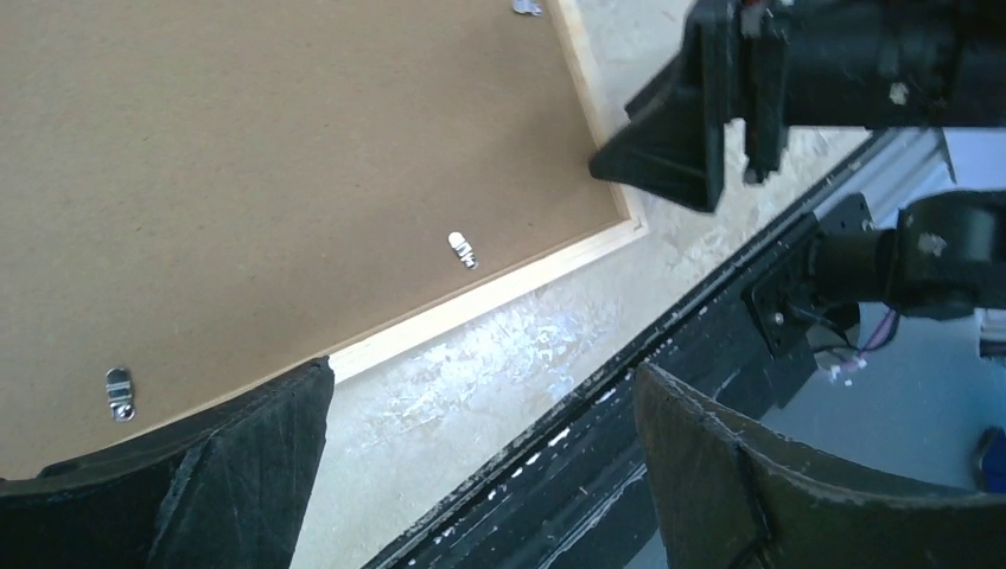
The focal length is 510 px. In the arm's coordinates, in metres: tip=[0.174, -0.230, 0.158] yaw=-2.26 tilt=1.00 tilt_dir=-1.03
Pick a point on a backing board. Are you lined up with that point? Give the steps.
Backing board: pixel (256, 147)
Spot straight below the gripper: (374, 351)
Error right in the picture: about -0.061 m
Error up in the picture: about 0.102 m
Picture right, in the arm's axes = (cos(yaw), sin(yaw)) = (cos(-2.26), sin(-2.26)) = (-0.636, -0.772)
Picture up, in the arm's axes = (-sin(yaw), cos(yaw)) = (0.772, -0.636)
Move = error right * picture right + error up * picture up = -0.061 * (-0.636, -0.772) + 0.102 * (0.772, -0.636) = (0.118, -0.018) m
Goal = tip + move = (0.174, -0.230) + (0.118, -0.018) = (0.292, -0.248) m
Distance to move = sqrt(0.118^2 + (-0.018)^2) = 0.119 m
Lined up (within 0.02 m)? 0.119 >= 0.02, so no
